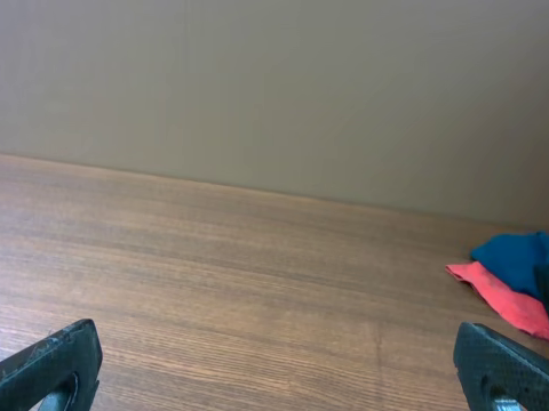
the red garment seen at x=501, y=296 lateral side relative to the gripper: Right
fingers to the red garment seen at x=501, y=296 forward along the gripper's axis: 270 mm
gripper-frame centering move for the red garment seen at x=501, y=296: 245 mm right, 198 mm down
